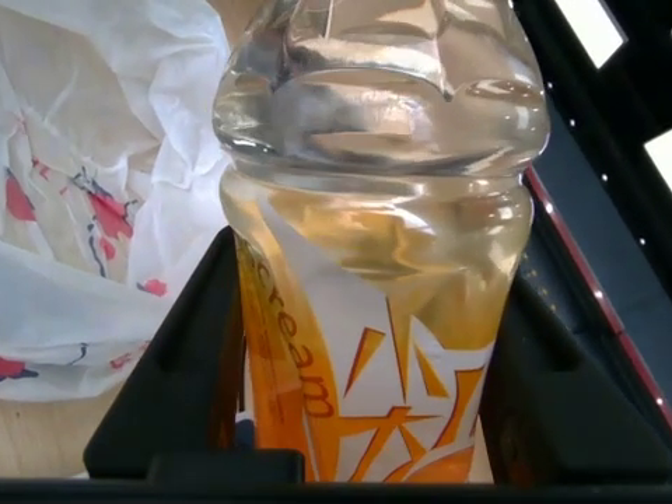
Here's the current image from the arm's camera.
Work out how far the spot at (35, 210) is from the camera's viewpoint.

24.6 centimetres

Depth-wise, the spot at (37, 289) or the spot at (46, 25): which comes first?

the spot at (37, 289)

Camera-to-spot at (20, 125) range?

26.6 centimetres

